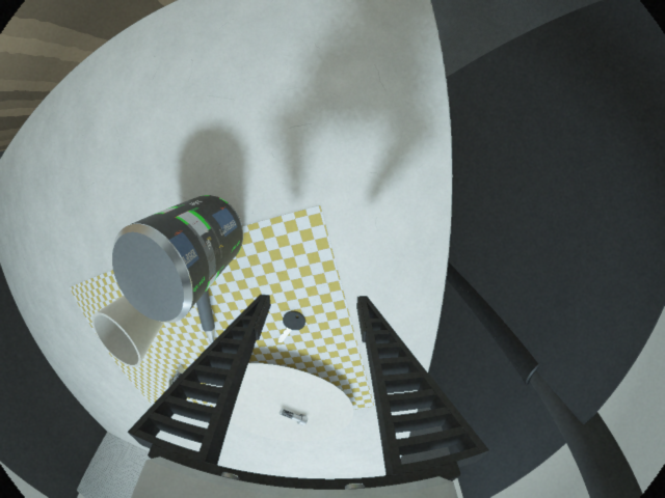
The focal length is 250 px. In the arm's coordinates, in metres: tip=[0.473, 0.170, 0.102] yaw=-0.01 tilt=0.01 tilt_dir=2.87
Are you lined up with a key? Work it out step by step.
Key: at (292, 323)
Spot straight below the gripper: (319, 251)
Error right in the image ≈ -0.032 m
Error up in the image ≈ -0.086 m
Image right, in the arm's axes = (cos(yaw), sin(yaw)) = (cos(-0.01), sin(-0.01)) = (1.000, -0.010)
Image up, in the arm's axes = (-sin(yaw), cos(yaw)) = (0.010, 1.000)
Move = error right × image right + error up × image up = -0.032 × (1.000, -0.010) + (-0.086) × (0.010, 1.000) = (-0.033, -0.086) m
Goal = tip + move = (0.473, 0.170) + (-0.033, -0.086) = (0.440, 0.084) m
Length of the move = √((-0.033)² + (-0.086)²) = 0.092 m
Lined up (within 0.02 m)? 0.092 ≥ 0.02, so no
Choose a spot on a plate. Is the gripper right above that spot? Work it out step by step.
Plate: at (293, 397)
Spot straight below the gripper: (319, 251)
Error right in the image ≈ -0.044 m
Error up in the image ≈ -0.235 m
Image right, in the arm's axes = (cos(yaw), sin(yaw)) = (cos(-0.01), sin(-0.01)) = (1.000, -0.010)
Image up, in the arm's axes = (-sin(yaw), cos(yaw)) = (0.010, 1.000)
Move = error right × image right + error up × image up = -0.044 × (1.000, -0.010) + (-0.235) × (0.010, 1.000) = (-0.046, -0.235) m
Goal = tip + move = (0.473, 0.170) + (-0.046, -0.235) = (0.427, -0.065) m
Length of the move = √((-0.046)² + (-0.235)²) = 0.239 m
Lined up (within 0.02 m)? 0.239 ≥ 0.02, so no
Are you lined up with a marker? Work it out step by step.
Marker: at (206, 315)
Spot straight below the gripper: (319, 251)
Error right in the image ≈ -0.131 m
Error up in the image ≈ -0.075 m
Image right, in the arm's axes = (cos(yaw), sin(yaw)) = (cos(-0.01), sin(-0.01)) = (1.000, -0.010)
Image up, in the arm's axes = (-sin(yaw), cos(yaw)) = (0.010, 1.000)
Move = error right × image right + error up × image up = -0.131 × (1.000, -0.010) + (-0.075) × (0.010, 1.000) = (-0.132, -0.074) m
Goal = tip + move = (0.473, 0.170) + (-0.132, -0.074) = (0.341, 0.096) m
Length of the move = √((-0.132)² + (-0.074)²) = 0.151 m
Lined up (within 0.02 m)? 0.151 ≥ 0.02, so no
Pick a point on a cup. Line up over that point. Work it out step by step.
Cup: at (132, 327)
Spot straight below the gripper: (319, 251)
Error right in the image ≈ -0.185 m
Error up in the image ≈ -0.051 m
Image right, in the arm's axes = (cos(yaw), sin(yaw)) = (cos(-0.01), sin(-0.01)) = (1.000, -0.010)
Image up, in the arm's axes = (-sin(yaw), cos(yaw)) = (0.010, 1.000)
Move = error right × image right + error up × image up = -0.185 × (1.000, -0.010) + (-0.051) × (0.010, 1.000) = (-0.186, -0.049) m
Goal = tip + move = (0.473, 0.170) + (-0.186, -0.049) = (0.287, 0.121) m
Length of the move = √((-0.186)² + (-0.049)²) = 0.192 m
Lined up before moving (within 0.02 m)? 0.192 ≥ 0.02, so no
